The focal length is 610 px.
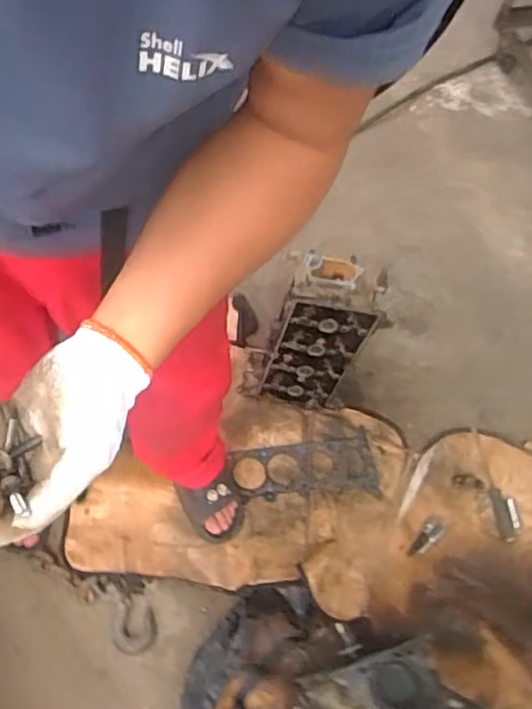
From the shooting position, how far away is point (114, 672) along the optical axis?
103.0cm

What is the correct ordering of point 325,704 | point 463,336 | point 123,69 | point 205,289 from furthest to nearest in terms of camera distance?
point 463,336 > point 325,704 > point 205,289 > point 123,69

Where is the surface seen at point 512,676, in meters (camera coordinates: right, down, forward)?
(0.446, 0.605, 1.157)

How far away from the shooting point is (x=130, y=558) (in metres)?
1.135

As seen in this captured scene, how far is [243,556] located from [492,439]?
2.044ft

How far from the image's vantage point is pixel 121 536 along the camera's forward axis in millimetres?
1139

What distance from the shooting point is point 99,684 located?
1014 millimetres

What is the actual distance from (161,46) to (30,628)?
1.094 metres

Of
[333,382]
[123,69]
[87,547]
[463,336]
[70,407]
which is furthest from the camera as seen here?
[463,336]

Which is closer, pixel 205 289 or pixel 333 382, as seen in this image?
pixel 205 289

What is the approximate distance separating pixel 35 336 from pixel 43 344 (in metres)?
0.015

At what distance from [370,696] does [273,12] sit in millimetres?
934

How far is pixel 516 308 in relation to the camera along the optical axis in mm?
1660

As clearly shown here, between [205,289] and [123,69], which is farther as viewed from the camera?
[205,289]

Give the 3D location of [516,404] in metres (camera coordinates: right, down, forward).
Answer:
(0.555, 0.129, 1.520)

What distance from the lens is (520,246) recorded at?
1.751 m

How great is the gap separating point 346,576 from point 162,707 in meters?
0.435

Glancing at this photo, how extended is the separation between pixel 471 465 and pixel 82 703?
942mm

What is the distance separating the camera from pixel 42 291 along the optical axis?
62.3cm

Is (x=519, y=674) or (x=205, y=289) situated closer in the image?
(x=205, y=289)

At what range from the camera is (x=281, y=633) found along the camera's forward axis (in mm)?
1119

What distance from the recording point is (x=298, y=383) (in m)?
1.337

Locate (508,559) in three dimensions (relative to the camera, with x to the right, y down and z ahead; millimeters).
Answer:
(486, 434, 1322)
